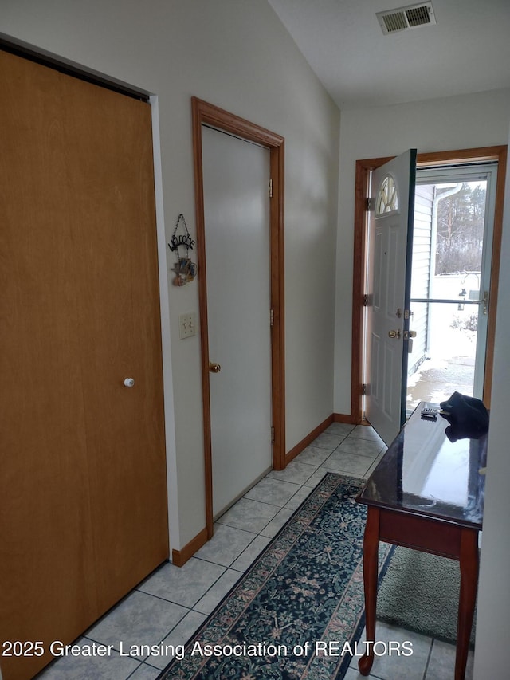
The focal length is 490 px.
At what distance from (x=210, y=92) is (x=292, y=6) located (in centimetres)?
90

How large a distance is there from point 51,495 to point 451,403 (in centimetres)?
171

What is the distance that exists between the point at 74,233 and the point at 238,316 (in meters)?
1.21

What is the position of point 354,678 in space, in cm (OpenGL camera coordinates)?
(34, -115, -168)

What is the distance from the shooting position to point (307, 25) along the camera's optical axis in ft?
9.45

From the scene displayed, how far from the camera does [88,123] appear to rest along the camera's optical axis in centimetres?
171

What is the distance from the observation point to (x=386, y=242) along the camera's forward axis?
3.57 meters

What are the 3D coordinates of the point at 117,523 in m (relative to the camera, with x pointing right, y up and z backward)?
(-0.55, -0.74, -1.99)

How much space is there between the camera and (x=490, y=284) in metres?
3.73

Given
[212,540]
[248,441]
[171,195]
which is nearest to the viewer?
[171,195]

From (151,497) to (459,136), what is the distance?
321 cm

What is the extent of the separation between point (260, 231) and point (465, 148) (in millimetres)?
1759

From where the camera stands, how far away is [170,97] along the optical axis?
2035 mm

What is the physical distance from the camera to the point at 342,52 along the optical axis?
3.10m

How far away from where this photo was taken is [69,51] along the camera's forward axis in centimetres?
157

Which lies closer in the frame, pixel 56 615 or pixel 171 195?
pixel 56 615

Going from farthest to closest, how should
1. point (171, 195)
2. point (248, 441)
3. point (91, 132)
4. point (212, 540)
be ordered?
point (248, 441) → point (212, 540) → point (171, 195) → point (91, 132)

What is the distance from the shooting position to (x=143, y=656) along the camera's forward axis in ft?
5.82

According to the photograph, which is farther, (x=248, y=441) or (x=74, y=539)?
(x=248, y=441)

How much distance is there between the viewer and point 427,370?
4.32 meters

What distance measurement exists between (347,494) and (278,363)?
2.94 ft

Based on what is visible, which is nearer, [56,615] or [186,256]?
[56,615]

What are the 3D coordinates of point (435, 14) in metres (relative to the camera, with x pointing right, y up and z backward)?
(0.95, 1.72, -2.61)
